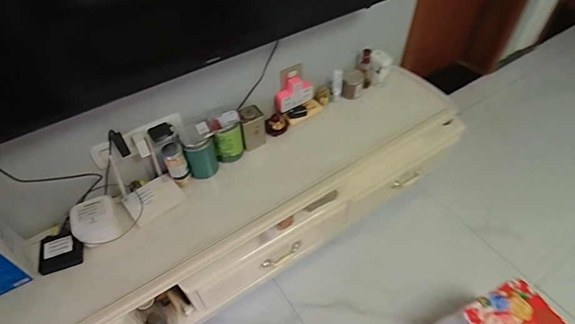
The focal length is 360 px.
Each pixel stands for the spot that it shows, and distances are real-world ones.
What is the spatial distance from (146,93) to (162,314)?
0.667 m

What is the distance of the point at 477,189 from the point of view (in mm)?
1711

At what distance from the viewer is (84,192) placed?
1.004 metres

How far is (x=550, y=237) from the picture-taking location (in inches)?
60.33

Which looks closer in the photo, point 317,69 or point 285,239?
point 285,239

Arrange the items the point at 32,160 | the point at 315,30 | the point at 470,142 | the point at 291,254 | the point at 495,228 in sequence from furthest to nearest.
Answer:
the point at 470,142 > the point at 495,228 > the point at 291,254 > the point at 315,30 > the point at 32,160

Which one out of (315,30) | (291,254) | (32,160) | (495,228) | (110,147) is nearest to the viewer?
(32,160)

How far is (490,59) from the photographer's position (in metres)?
2.138

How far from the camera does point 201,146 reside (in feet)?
3.495

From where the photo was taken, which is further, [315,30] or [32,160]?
[315,30]

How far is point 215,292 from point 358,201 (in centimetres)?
58.6

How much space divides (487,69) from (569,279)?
128.3 centimetres

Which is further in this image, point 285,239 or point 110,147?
point 285,239

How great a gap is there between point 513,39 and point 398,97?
3.776 ft

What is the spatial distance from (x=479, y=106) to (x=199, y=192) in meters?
1.698

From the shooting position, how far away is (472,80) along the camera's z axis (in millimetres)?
2137

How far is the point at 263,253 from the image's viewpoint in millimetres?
1155

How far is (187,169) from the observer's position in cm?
108.9

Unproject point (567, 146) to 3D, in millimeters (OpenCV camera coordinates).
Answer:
(1433, -78, 1860)

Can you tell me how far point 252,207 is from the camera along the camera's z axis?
1.129 m

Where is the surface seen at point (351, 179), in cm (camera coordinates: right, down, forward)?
(21.6, 6.0, 122.6)

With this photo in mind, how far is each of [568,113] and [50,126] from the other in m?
2.373

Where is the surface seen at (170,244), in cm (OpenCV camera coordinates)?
(-31.8, 22.6, 98.9)
